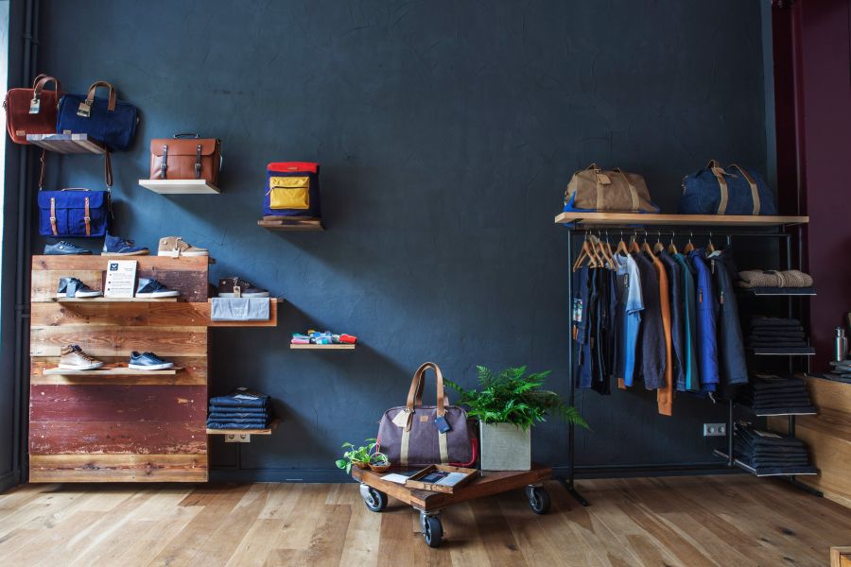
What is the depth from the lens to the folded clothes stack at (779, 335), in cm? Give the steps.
Opposite edges: (746, 339), (808, 339)
Actual size across the line of sight ≈ 37.6 cm
Apparent size = 808 - 746 = 62 px
Focal length ≈ 530 px
Distance from the camera = focal length · actual size / apparent size = 530 · 37.6 / 62 = 321.4 cm
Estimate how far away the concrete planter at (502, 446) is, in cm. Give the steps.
Opposite edges: (479, 447), (531, 447)
Actual size across the line of sight ≈ 29.0 cm
Apparent size = 531 - 479 = 52 px
Distance from the camera = focal length · actual size / apparent size = 530 · 29.0 / 52 = 295.6 cm
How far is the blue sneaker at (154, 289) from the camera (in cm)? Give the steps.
Opposite edges: (136, 290), (179, 293)
Actual size across the line of sight ≈ 25.7 cm
Apparent size = √((179 - 136)² + (293 - 290)²) = 43 px
Distance from the camera = focal length · actual size / apparent size = 530 · 25.7 / 43 = 316.8 cm
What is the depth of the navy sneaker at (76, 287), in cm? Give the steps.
Opposite edges: (56, 292), (102, 292)
Actual size across the line of sight ≈ 27.3 cm
Apparent size = 102 - 56 = 46 px
Distance from the camera = focal length · actual size / apparent size = 530 · 27.3 / 46 = 314.5 cm
